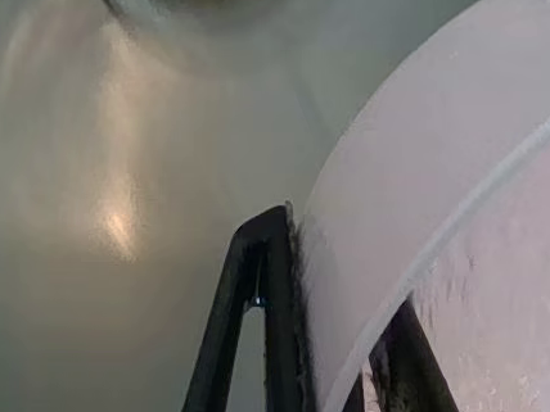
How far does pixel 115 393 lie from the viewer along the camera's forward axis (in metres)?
0.388

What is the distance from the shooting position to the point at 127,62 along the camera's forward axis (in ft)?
1.169

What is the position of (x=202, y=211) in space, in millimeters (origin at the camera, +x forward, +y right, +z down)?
(385, -34, 3)

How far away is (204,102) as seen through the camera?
0.371 metres

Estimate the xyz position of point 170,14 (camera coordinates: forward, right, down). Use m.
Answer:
(0.355, -0.045, -0.079)

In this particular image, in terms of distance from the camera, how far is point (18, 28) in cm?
33.7

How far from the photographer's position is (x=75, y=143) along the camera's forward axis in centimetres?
35.8

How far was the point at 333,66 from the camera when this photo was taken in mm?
385

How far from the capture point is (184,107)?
0.369 metres

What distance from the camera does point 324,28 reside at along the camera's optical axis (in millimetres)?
383

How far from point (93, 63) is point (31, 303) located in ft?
0.361

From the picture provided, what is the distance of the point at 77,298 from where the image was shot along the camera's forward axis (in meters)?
0.376

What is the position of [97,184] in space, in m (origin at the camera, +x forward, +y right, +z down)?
(0.366, -0.079, -0.009)
